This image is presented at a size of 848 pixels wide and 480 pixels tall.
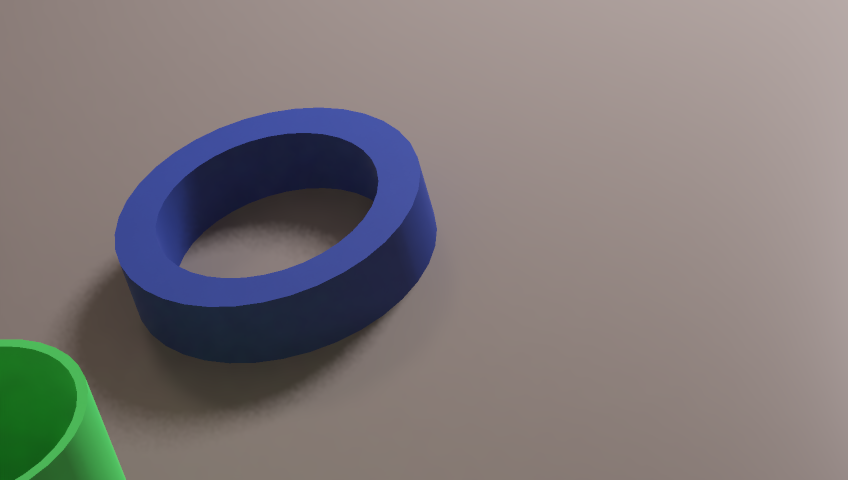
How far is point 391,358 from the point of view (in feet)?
3.127

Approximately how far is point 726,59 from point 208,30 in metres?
0.208

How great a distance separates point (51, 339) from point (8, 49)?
18.7 cm

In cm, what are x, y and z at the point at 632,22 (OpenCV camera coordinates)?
(7.4, -7.7, 106.8)

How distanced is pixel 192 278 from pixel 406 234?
0.231 ft

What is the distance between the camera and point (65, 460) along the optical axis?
0.793 meters

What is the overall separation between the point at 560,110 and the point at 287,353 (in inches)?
5.57

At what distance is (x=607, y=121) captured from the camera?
1.025m

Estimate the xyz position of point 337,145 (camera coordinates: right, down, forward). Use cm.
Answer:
(-2.9, -3.2, 101.6)

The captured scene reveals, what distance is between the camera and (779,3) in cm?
105.6

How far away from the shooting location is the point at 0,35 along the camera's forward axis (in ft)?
3.813

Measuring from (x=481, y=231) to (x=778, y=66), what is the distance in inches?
4.77

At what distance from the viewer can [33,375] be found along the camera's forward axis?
0.837 meters

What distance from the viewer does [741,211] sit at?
0.970m

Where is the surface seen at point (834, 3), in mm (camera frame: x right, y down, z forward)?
(143, -82, 1049)

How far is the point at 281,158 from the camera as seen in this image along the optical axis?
102.8 centimetres

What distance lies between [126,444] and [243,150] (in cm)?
12.5

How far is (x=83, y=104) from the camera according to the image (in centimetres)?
111.0
